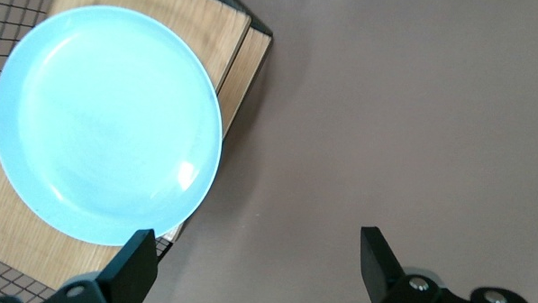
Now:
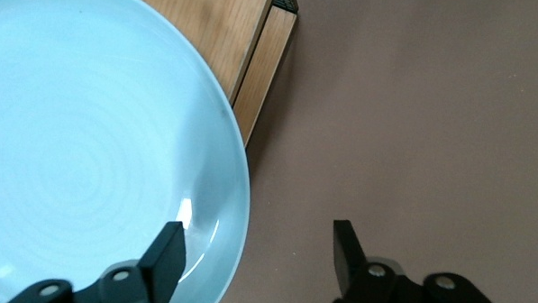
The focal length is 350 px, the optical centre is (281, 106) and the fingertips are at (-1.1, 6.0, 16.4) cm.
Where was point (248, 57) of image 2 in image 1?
[228, 66]
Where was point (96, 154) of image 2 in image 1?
[134, 115]
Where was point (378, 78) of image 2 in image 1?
[328, 87]
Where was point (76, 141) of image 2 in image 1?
[122, 106]
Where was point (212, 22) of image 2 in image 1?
[209, 44]
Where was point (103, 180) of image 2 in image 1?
[136, 131]
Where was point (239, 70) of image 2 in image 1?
[222, 74]
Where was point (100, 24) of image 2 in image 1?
[144, 40]
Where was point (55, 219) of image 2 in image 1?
[104, 153]
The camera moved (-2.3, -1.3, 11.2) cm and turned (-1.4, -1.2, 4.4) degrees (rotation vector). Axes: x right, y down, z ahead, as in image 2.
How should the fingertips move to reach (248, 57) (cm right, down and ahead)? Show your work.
In image 1: (228, 66)
Lens distortion: small
With the camera's turn undone = (228, 66) rotated by (1.4, 1.2, -4.4) degrees = (232, 61)
Disparity in x = 232 - 248 = -16 px
Pixels from centre = 232 - 281 = -49 px
Depth = (focal length * move right - pixels from centre * move ahead) / disparity = (350 * (-2.3) - (-49) * 11.2) / (-16) = (-805 - (-548.8)) / (-16) = -256.2 / (-16) = 16.0 cm
Right of the camera = (x - centre x) * depth / focal length = (248 - 281) * 16.0 / 350 = -1.5 cm
Down from the camera = (y - centre y) * depth / focal length = (57 - 106) * 16.0 / 350 = -2.2 cm
From the fingertips = (right, down, depth) - fingertips = (-1.5, -2.2, 16.0) - (-1.1, 6.0, 16.4) = (-0.4, -8.2, -0.4) cm
Between the fingers? no
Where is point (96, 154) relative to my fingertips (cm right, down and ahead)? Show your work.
In image 1: (134, 115)
Lens distortion: small
With the camera's turn undone = (134, 115) rotated by (1.4, 1.2, -4.4) degrees = (143, 117)
Disparity in x = 143 - 96 = 47 px
Pixels from centre = 143 - 281 = -138 px
Depth = (focal length * move right - pixels from centre * move ahead) / disparity = (350 * (-2.3) - (-138) * 11.2) / 47 = (-805 - (-1545.6)) / 47 = 740.6 / 47 = 15.8 cm
Right of the camera = (x - centre x) * depth / focal length = (96 - 281) * 15.8 / 350 = -8.4 cm
Down from the camera = (y - centre y) * depth / focal length = (154 - 106) * 15.8 / 350 = 2.2 cm
From the fingertips = (right, down, depth) - fingertips = (-8.4, 2.2, 15.8) - (-1.1, 6.0, 16.4) = (-7.3, -3.8, -0.6) cm
Between the fingers? no
